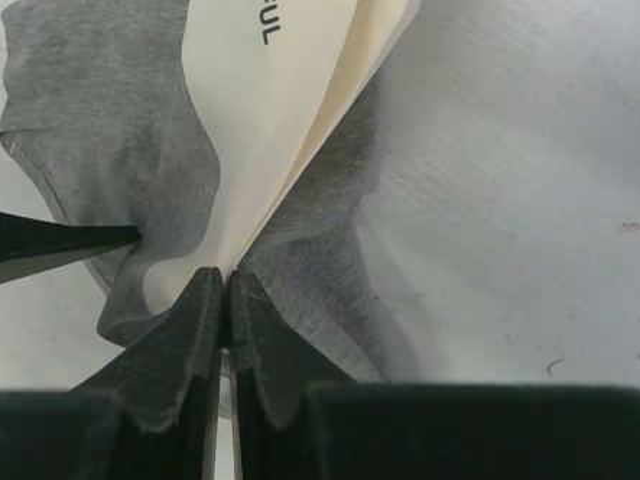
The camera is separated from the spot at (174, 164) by 23.2 cm.
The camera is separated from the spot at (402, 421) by 3.4 cm.
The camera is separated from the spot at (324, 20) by 17.2 cm.
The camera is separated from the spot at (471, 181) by 21.7 cm.
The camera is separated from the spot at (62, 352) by 35.9 cm.
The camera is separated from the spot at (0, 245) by 20.0 cm.
